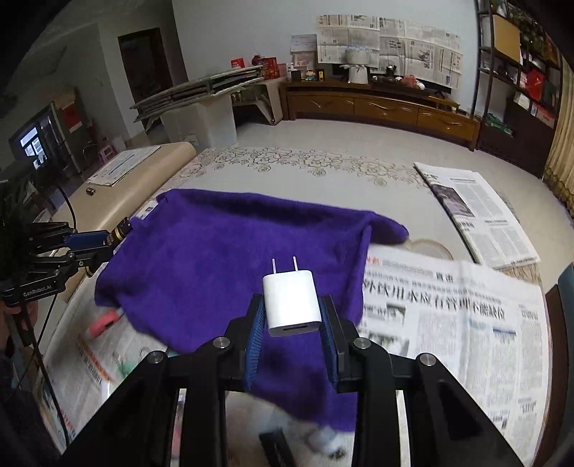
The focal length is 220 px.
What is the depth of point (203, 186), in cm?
40.8
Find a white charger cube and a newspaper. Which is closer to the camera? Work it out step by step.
White charger cube: at (291, 304), depth ≈ 10.2 cm
Newspaper: at (467, 203), depth ≈ 29.9 cm
Comparison: 10.2 < 29.9
Closer: white charger cube
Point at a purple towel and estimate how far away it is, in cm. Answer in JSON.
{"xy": [190, 266], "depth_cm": 26.7}
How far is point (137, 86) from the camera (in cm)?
224.6
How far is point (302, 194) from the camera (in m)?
0.35
